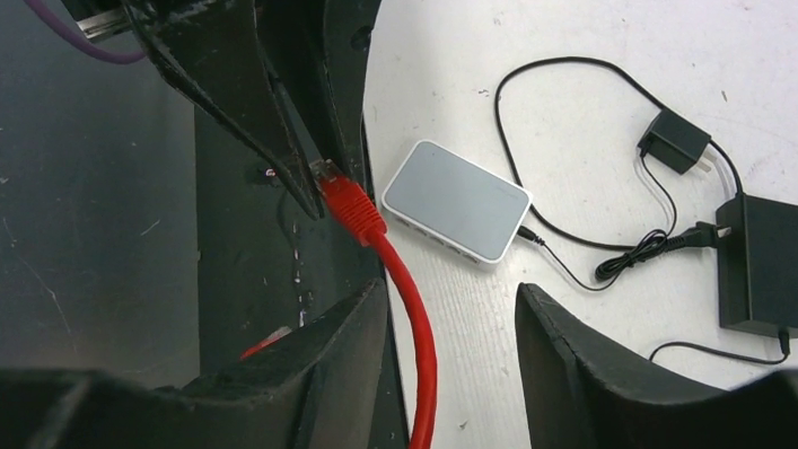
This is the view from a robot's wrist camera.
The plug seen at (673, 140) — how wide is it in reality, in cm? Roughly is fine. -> approximately 5 cm
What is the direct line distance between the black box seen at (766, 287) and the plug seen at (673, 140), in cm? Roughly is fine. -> approximately 14 cm
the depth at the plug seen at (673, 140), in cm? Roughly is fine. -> approximately 42 cm
